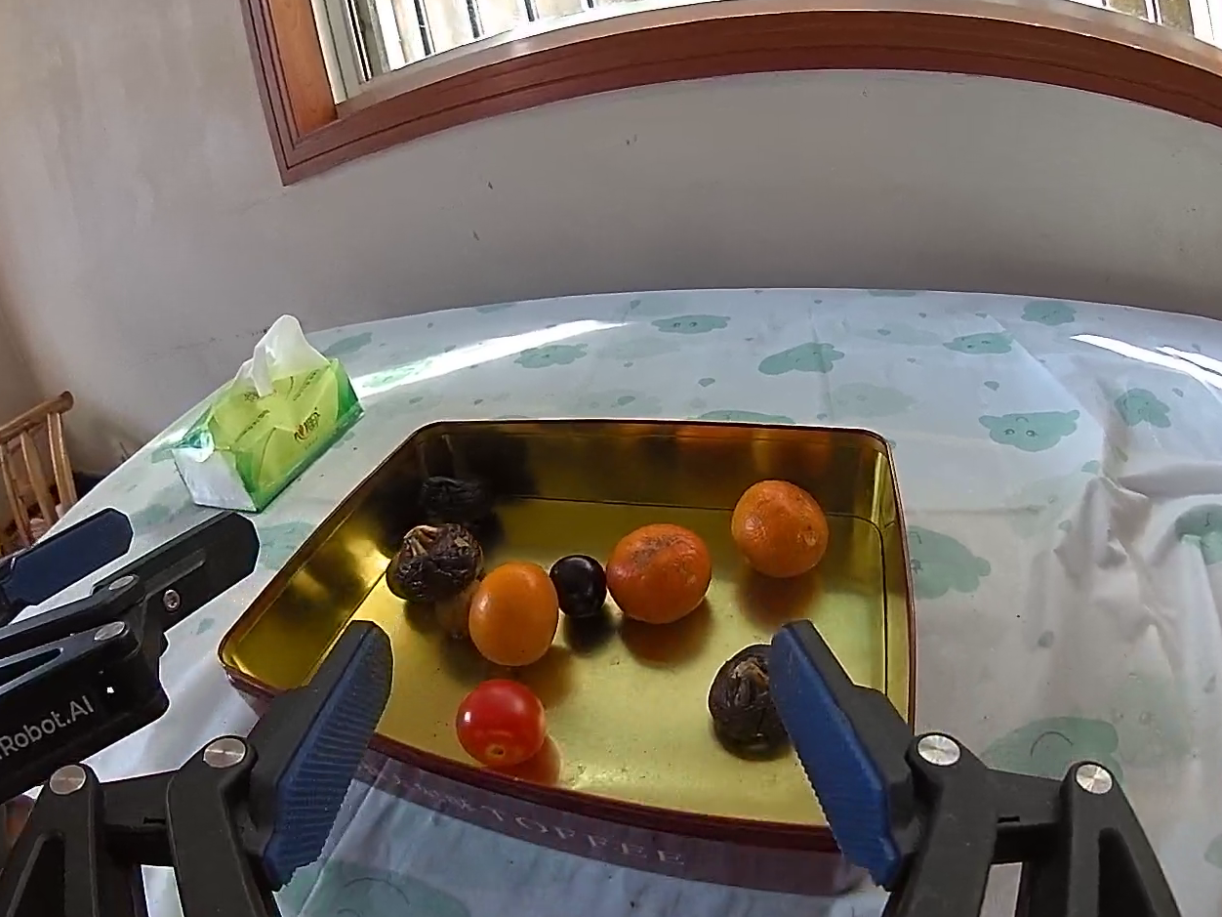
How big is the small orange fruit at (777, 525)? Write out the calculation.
Physical size ≈ 4.1 cm
Endpoints: (749, 488), (810, 569)
Size in the image = sqrt((810 - 749)^2 + (569 - 488)^2) = 101 px
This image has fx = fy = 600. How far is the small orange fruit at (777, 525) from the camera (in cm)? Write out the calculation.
Depth = focal length * physical size / size in the image = 600 * 4.1 / 101 = 24.4 cm
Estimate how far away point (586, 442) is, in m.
0.291
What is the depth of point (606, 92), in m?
0.585
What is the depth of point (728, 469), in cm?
27.1
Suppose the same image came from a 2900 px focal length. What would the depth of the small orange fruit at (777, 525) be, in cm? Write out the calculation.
Depth = focal length * physical size / size in the image = 2900 * 4.1 / 101 = 117.7 cm
